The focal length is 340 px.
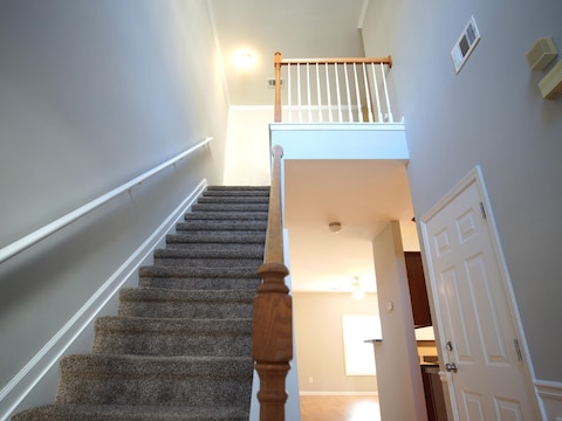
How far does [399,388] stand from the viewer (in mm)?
3709

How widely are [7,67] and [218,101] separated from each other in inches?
165

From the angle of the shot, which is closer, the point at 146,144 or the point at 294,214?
the point at 146,144

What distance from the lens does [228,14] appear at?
15.1 feet

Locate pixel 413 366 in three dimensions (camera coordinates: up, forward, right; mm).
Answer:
(-1573, 3447, 1332)

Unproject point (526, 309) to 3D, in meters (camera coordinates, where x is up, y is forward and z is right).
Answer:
(-0.45, 1.58, 1.12)

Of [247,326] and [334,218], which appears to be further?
[334,218]

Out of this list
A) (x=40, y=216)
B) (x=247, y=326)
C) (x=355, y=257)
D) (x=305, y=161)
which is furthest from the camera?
(x=355, y=257)

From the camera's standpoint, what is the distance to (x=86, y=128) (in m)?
1.66

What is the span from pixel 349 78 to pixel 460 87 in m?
3.59

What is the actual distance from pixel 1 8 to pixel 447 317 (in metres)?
2.78

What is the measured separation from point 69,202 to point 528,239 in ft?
6.85

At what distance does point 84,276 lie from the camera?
1655 mm

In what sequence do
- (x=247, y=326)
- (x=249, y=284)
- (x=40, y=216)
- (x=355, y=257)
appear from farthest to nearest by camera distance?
(x=355, y=257), (x=249, y=284), (x=247, y=326), (x=40, y=216)

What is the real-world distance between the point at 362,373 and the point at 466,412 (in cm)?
662

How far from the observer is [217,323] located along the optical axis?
1737mm

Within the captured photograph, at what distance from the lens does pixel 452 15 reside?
2226mm

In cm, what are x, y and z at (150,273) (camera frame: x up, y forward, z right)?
(-41, 221, -86)

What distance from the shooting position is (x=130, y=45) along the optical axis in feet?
7.21

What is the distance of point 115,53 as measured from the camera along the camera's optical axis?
77.9 inches

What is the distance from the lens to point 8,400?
1.18 meters

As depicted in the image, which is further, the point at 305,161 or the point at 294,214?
the point at 294,214

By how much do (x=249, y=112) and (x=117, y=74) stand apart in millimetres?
4440
